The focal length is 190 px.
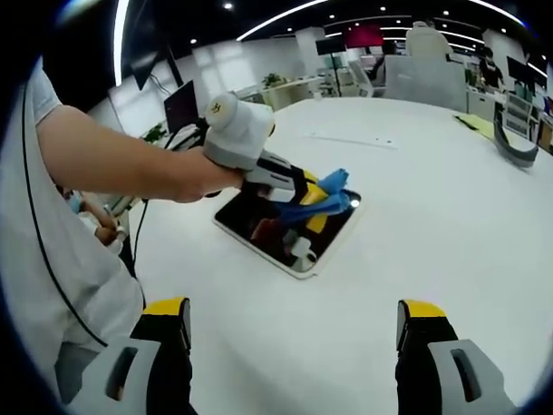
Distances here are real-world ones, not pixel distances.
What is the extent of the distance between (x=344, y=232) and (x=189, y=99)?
902mm

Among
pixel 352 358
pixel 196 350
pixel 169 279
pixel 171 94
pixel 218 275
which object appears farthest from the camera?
pixel 171 94

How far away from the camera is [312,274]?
0.203 metres

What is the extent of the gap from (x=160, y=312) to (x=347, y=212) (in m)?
0.247

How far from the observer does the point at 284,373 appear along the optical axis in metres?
0.127

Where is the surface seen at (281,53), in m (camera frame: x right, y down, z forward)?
(0.085, -4.531, 4.249)

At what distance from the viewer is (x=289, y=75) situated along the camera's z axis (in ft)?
15.294

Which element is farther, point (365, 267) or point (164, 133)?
point (164, 133)

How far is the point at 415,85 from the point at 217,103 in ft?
3.365

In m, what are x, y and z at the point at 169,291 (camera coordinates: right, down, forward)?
(-0.171, 0.129, 0.246)

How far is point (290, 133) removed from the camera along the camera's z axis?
1.991 ft

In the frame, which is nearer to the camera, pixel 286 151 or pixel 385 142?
pixel 385 142

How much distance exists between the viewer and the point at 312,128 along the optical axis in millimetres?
586

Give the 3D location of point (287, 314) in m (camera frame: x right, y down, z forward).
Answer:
(0.011, 0.111, 0.176)

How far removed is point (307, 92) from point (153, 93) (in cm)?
369.4

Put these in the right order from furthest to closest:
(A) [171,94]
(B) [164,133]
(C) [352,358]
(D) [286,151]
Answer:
(B) [164,133], (A) [171,94], (D) [286,151], (C) [352,358]

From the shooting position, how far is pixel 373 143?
398 millimetres

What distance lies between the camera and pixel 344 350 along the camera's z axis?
12.9 centimetres

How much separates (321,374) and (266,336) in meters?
0.069

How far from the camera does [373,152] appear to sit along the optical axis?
370 millimetres

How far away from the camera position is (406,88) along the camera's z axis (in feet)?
2.188

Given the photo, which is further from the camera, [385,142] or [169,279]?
[385,142]

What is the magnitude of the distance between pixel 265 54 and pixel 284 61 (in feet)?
2.077
